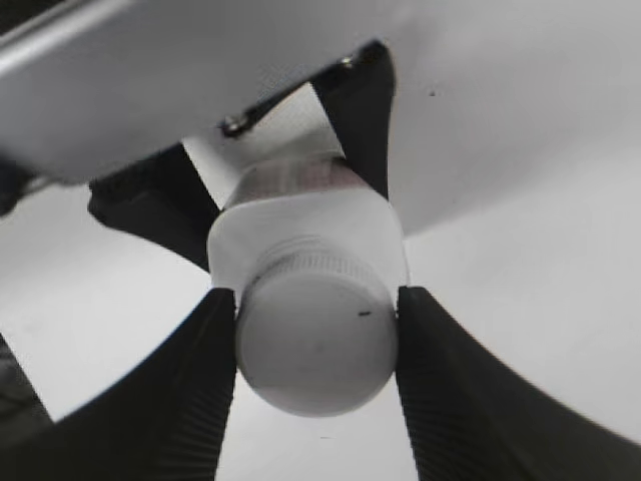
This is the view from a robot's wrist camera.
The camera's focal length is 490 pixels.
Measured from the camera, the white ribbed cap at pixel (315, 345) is 10.9 centimeters away.
